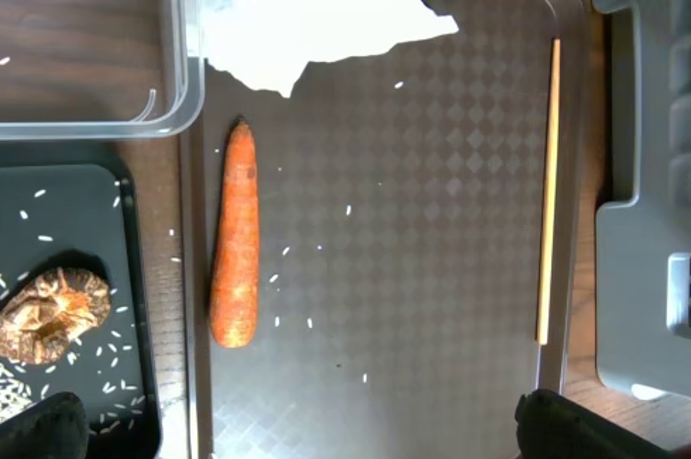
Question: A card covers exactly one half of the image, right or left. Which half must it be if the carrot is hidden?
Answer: left

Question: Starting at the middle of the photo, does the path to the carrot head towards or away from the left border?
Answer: towards

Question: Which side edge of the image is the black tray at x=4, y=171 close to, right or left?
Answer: left

